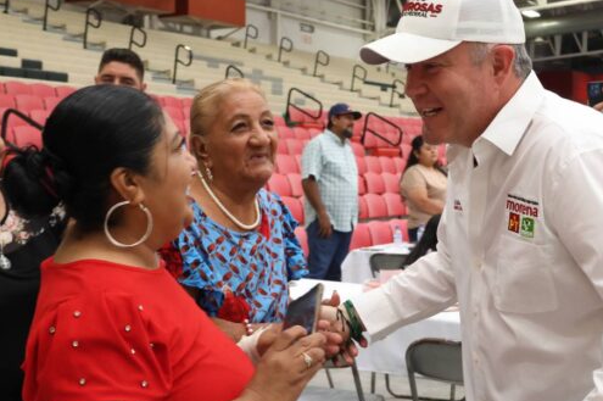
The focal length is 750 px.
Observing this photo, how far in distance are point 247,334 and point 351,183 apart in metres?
4.52

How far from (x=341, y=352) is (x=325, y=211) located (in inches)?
164

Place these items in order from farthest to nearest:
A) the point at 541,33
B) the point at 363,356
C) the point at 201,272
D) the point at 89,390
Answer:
the point at 541,33
the point at 363,356
the point at 201,272
the point at 89,390

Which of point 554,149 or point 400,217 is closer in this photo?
point 554,149

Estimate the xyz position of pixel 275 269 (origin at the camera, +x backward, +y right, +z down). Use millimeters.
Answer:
(-1899, -64, 175)

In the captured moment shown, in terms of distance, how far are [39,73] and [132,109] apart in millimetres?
11014

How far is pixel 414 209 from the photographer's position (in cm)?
588

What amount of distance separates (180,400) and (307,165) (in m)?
5.05

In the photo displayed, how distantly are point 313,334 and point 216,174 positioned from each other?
63 centimetres

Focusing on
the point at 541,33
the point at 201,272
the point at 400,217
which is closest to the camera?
the point at 201,272

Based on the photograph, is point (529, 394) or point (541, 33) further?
point (541, 33)

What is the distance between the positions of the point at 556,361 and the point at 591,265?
24 cm

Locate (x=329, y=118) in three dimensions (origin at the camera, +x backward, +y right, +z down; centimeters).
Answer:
(-621, 23, -68)

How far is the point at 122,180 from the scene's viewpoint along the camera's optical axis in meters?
1.16

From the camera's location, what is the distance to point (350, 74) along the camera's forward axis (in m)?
19.6

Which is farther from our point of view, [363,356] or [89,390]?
[363,356]

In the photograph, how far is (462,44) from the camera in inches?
55.2

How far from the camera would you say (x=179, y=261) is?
5.57 feet

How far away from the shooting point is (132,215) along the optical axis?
1189 mm

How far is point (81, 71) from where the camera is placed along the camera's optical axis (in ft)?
40.9

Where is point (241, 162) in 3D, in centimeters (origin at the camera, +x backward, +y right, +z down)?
(-180, -14, -9)

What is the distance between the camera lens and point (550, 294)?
1352mm

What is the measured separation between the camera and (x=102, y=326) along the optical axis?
104 centimetres
